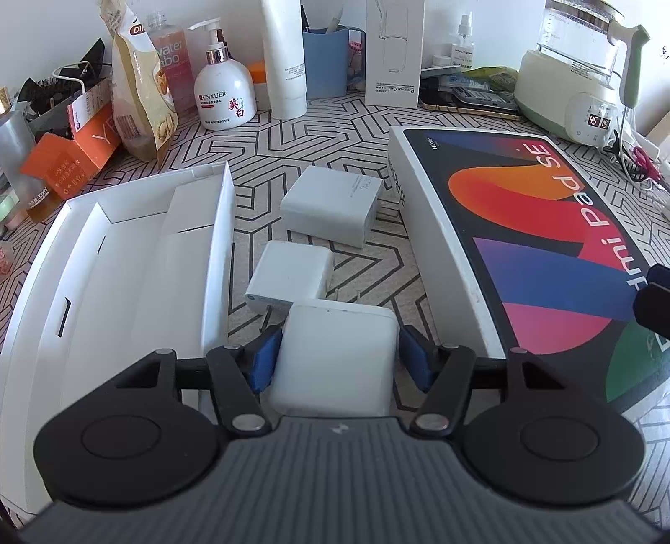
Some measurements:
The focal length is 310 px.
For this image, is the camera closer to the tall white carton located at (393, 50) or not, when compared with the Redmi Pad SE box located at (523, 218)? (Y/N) N.
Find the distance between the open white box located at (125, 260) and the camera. Estimated at 20.8 cm.
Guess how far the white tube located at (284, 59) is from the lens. 30.2 cm or so.
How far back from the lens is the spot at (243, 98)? About 33.6 cm from the camera.
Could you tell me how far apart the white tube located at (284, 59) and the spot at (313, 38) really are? They're about 7.0 cm apart.
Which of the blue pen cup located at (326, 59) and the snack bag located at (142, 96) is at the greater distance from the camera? It's the blue pen cup.
